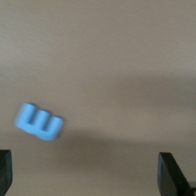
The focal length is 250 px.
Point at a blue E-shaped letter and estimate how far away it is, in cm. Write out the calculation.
Pixel: (39, 121)
Edges: (18, 112), (59, 132)
Span in the image = √((59 − 18)² + (132 − 112)²) = 46 px
Physical span ≈ 4.2 cm
Distance from the camera = focal length × physical span ÷ span in the image = 250 × 4.2 ÷ 46 = 22.8 cm
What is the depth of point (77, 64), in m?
0.23
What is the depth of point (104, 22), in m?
0.23
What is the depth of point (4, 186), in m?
0.14
